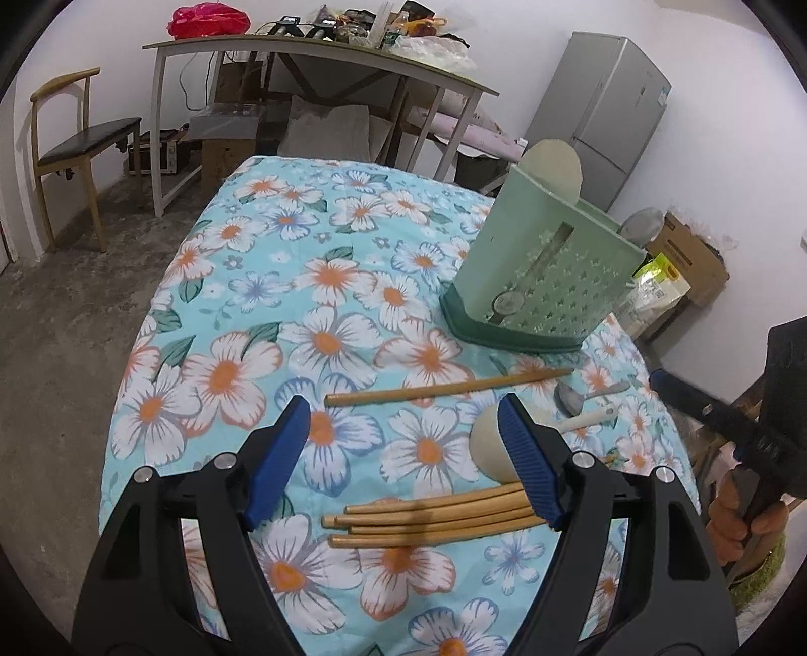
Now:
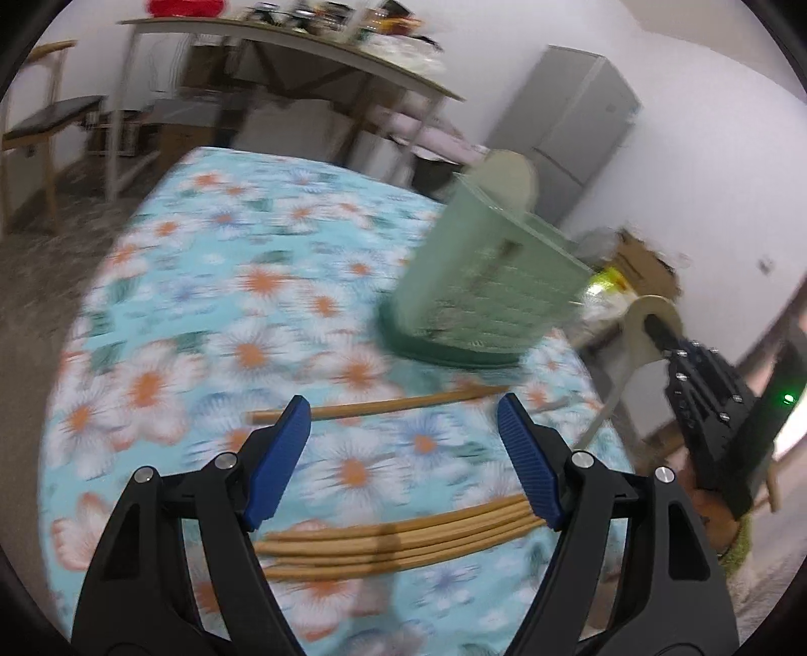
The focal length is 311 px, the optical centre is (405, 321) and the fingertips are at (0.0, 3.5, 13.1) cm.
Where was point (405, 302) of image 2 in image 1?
[466, 290]
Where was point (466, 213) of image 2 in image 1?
[522, 200]
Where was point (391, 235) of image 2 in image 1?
[447, 229]
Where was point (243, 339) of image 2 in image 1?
[318, 328]
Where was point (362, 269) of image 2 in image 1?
[425, 261]
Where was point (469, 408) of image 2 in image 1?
[535, 390]
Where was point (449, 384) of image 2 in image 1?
[515, 367]
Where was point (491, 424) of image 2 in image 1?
[554, 405]
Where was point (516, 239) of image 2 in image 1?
[573, 222]
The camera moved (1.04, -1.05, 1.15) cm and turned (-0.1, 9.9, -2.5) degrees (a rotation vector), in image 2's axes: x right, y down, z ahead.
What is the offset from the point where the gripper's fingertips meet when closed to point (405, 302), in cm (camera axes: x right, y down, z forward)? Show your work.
In image 1: (466, 290)
Lens distortion: too large to triangulate
Estimated depth ≈ 25.0 cm
Right of the camera = (x - centre x) × depth / focal length = (405 - 405) × 25.0 / 311 = 0.0 cm
Down from the camera = (y - centre y) × depth / focal length = (302 - 321) × 25.0 / 311 = -1.5 cm
Offset = (right, down, depth) - fingertips = (0.0, -1.5, 25.0) - (0.0, 3.5, 13.1) = (0.0, -5.0, 11.9) cm
Between the fingers? no
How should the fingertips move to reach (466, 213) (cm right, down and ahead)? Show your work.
In image 1: (522, 200)
Lens distortion: too large to triangulate
Estimated depth ≈ 19.3 cm
Right of the camera ≈ 4.0 cm
Down from the camera ≈ -7.1 cm
Offset = (right, down, depth) - fingertips = (4.0, -7.1, 19.3) - (0.0, 3.5, 13.1) = (4.0, -10.6, 6.2) cm
Between the fingers? no
